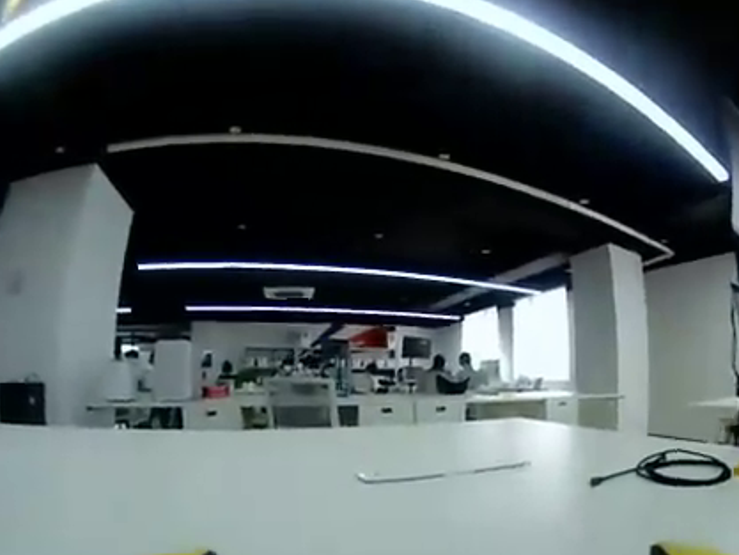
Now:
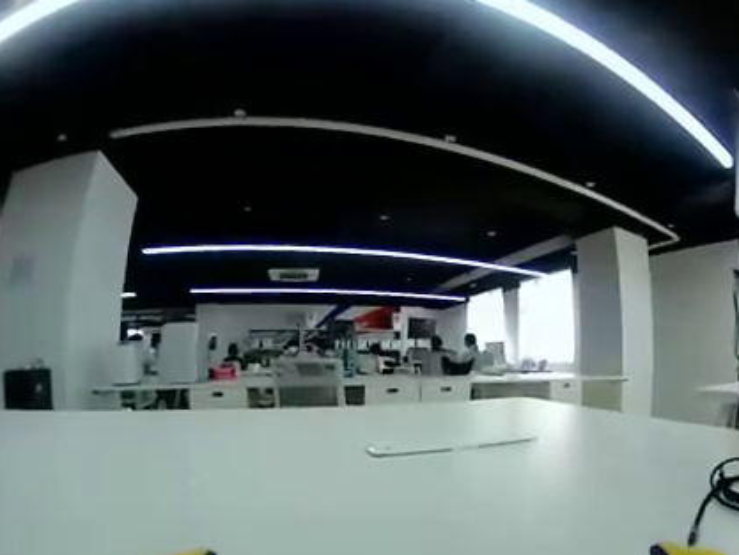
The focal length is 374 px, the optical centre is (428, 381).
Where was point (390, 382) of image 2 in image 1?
[385, 401]
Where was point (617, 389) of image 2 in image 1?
[613, 407]
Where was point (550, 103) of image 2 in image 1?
[544, 120]
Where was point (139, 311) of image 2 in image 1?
[134, 326]
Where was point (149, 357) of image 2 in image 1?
[143, 373]
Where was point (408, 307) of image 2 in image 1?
[403, 326]
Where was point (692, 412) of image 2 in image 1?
[689, 429]
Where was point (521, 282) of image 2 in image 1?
[516, 300]
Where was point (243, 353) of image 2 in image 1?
[238, 371]
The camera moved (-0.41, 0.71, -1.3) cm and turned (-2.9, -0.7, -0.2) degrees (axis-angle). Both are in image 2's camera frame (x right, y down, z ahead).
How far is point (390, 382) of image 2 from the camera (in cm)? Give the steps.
In image 1: (385, 401)
Lens distortion: small
With the camera's turn undone = (385, 401) rotated by (2.9, 0.7, 0.2) degrees = (390, 382)
Parallax in x = 390 - 390 = 0 px, too small to triangulate
Estimated depth ~ 266.6 cm
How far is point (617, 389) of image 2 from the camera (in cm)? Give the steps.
In image 1: (613, 407)
Lens distortion: too large to triangulate
Estimated depth ~ 409.1 cm
